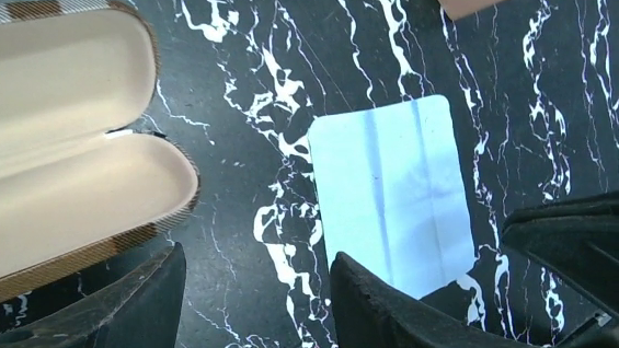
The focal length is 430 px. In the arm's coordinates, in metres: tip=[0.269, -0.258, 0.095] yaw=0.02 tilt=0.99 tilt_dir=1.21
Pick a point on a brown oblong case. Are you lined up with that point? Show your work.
Brown oblong case: pixel (35, 192)
Going straight down, the gripper lands at: (179, 243)
Error right in the picture ≈ -0.067 m
Error up in the picture ≈ 0.024 m
Picture right, in the arm's axes = (cos(yaw), sin(yaw)) = (cos(0.02), sin(0.02)) = (1.000, 0.020)
Picture up, in the arm's axes = (-sin(yaw), cos(yaw)) = (-0.020, 1.000)
Move = error right × picture right + error up × picture up = -0.067 × (1.000, 0.020) + 0.024 × (-0.020, 1.000) = (-0.067, 0.023) m
Target = tip + move = (0.269, -0.258) + (-0.067, 0.023) = (0.202, -0.235) m
Length of the move = √((-0.067)² + 0.023²) = 0.071 m
Lined up (within 0.02 m)? 0.071 ≥ 0.02, so no
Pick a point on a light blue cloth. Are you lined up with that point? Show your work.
Light blue cloth: pixel (391, 192)
Going straight down, the gripper lands at: (179, 243)
Error right in the picture ≈ 0.146 m
Error up in the picture ≈ 0.030 m
Picture right, in the arm's axes = (cos(yaw), sin(yaw)) = (cos(0.02), sin(0.02)) = (1.000, 0.020)
Picture up, in the arm's axes = (-sin(yaw), cos(yaw)) = (-0.020, 1.000)
Move = error right × picture right + error up × picture up = 0.146 × (1.000, 0.020) + 0.030 × (-0.020, 1.000) = (0.145, 0.033) m
Target = tip + move = (0.269, -0.258) + (0.145, 0.033) = (0.414, -0.225) m
Length of the move = √(0.145² + 0.033²) = 0.149 m
Lined up (within 0.02 m)? 0.149 ≥ 0.02, so no
